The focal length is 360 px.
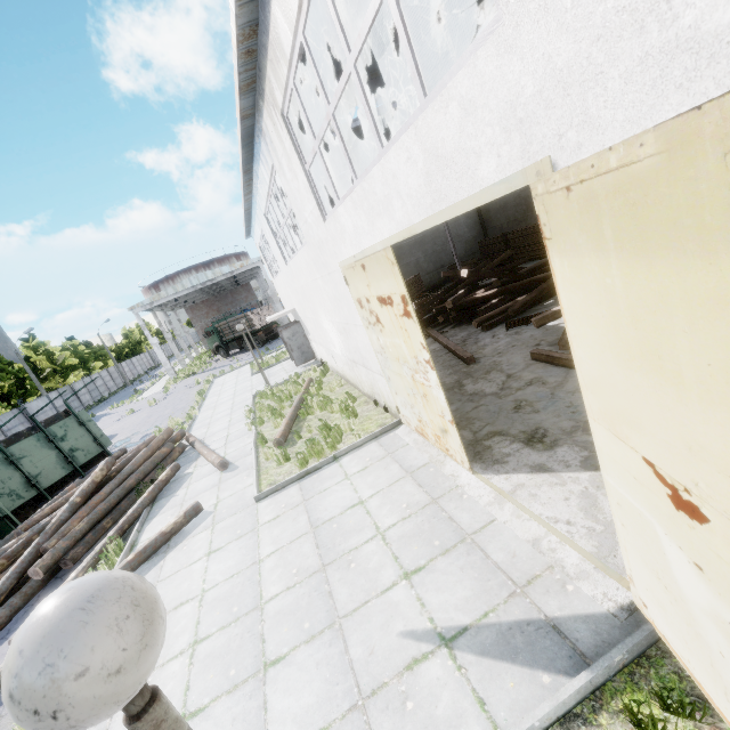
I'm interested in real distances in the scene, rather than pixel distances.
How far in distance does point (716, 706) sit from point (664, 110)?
12.7 feet

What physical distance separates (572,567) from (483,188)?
4050 millimetres

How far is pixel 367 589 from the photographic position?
4859mm

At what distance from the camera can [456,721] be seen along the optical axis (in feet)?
10.5

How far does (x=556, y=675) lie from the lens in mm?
3242

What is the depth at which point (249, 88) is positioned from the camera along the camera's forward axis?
754 centimetres

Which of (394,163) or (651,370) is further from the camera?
(394,163)

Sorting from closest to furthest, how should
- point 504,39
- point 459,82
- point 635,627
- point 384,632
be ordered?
point 504,39, point 459,82, point 635,627, point 384,632

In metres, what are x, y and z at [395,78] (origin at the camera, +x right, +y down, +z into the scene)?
(0.70, -6.69, 8.51)

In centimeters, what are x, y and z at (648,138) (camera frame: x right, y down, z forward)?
(109, -87, 140)

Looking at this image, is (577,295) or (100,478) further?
(100,478)

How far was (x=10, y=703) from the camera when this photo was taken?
75 centimetres

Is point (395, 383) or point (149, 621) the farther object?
point (395, 383)

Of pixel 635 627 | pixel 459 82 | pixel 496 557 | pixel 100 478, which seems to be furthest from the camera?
pixel 100 478

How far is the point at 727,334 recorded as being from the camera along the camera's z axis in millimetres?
1384

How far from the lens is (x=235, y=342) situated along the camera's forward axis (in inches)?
1460

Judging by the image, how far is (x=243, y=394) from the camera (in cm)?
1917

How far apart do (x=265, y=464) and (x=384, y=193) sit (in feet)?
25.3

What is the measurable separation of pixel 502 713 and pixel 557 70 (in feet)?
15.7

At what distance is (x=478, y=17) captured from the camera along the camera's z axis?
10.0 metres

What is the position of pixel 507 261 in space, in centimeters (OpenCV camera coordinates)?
(942, -684, 2420)

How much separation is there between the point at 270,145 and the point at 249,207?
8496 mm

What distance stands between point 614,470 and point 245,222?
20.0 metres
